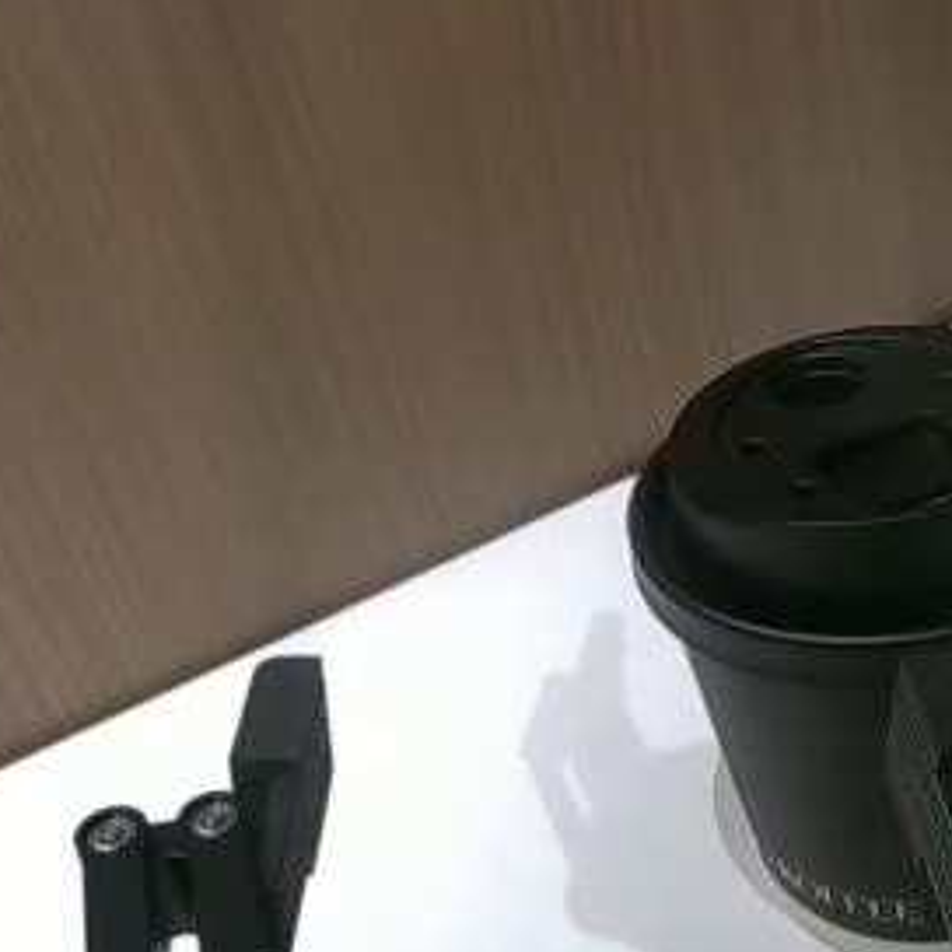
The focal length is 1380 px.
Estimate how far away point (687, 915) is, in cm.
29.0
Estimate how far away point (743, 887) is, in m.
0.293
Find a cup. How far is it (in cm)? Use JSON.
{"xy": [880, 512], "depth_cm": 21.4}
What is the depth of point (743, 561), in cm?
22.2
